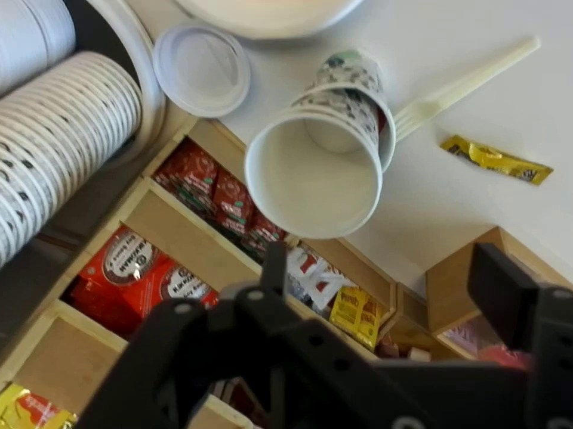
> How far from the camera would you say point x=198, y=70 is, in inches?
16.9
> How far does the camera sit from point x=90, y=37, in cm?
41.8
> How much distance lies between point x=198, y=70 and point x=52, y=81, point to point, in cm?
12.7
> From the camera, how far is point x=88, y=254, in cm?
34.4
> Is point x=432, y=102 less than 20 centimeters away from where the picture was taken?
No.
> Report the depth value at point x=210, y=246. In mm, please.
387
